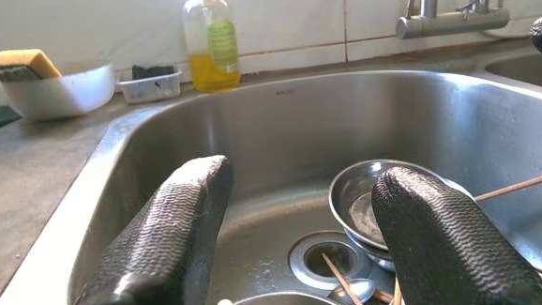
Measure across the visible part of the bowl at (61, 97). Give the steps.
Real size ≈ 5.2 cm
Endpoints: (56, 77), (66, 117)
Size in the image = sqrt((66 - 56)^2 + (117 - 77)^2) = 41 px
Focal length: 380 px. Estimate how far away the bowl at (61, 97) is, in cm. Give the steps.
Distance = focal length * real size / size in the image = 380 * 5.2 / 41 = 48.2 cm
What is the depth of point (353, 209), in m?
0.51
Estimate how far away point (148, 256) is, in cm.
6.1
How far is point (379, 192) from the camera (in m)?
0.10
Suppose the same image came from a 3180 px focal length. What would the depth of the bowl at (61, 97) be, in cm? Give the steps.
Distance = focal length * real size / size in the image = 3180 * 5.2 / 41 = 403.3 cm
